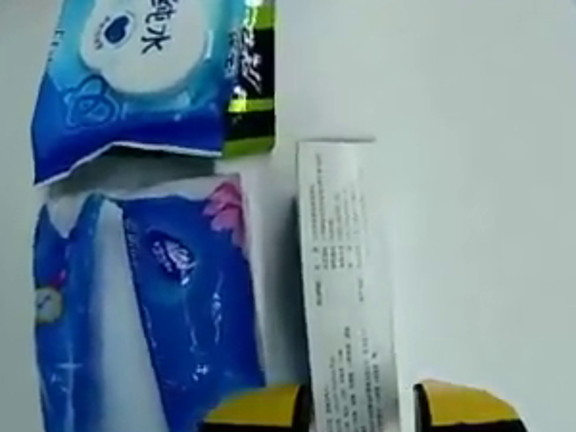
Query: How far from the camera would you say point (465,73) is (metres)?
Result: 0.212 metres or so.
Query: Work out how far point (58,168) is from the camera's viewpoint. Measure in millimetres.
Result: I'd estimate 163 millimetres.
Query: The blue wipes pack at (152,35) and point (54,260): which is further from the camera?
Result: Looks like the blue wipes pack at (152,35).
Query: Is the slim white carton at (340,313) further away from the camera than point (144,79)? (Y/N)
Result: N
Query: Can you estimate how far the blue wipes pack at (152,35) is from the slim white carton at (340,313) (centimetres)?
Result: I get 15.1 centimetres.
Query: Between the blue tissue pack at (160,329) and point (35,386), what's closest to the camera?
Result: Pretty sure it's the blue tissue pack at (160,329).
